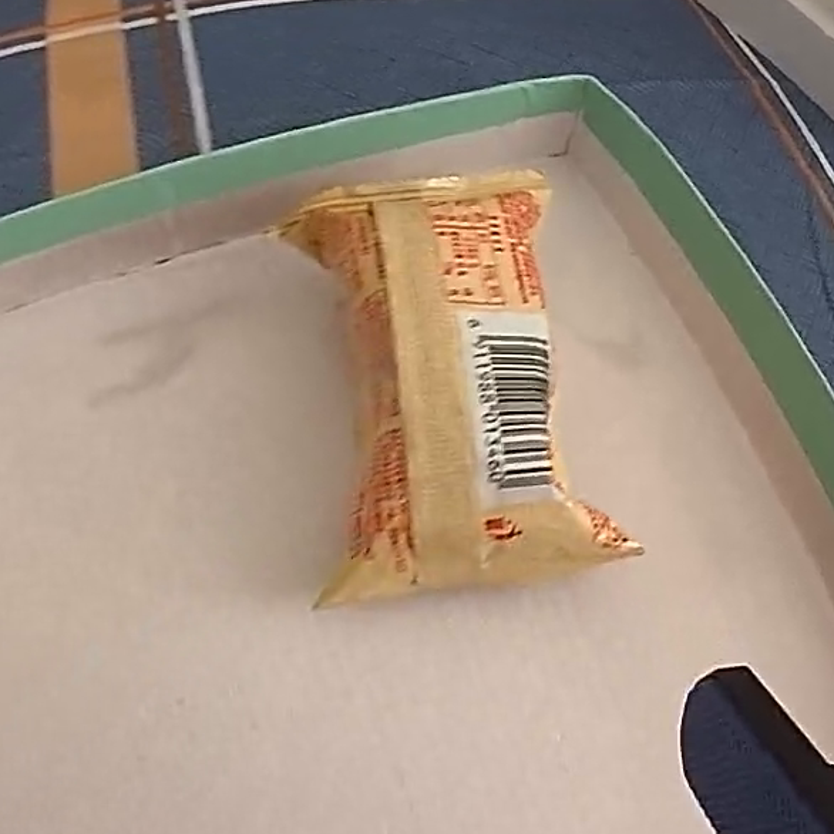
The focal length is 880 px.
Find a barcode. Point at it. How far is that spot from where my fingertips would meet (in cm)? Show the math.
Where the fingertips would meet: pixel (317, 653), depth ≈ 12.9 cm
Barcode: pixel (517, 412), depth ≈ 16.8 cm
Forward = object depth - fingertip depth = 16.8 - 12.9 = 3.9 cm
Right of the fingertips ≈ 3.9 cm
Down from the fingertips ≈ -3.6 cm
Total distance = √(forward² + right² + down²) = √(3.9² + 3.9² + (-3.6)²) = 6.6 cm
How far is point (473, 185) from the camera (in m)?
0.197
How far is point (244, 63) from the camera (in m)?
0.266
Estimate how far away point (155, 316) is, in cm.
22.4
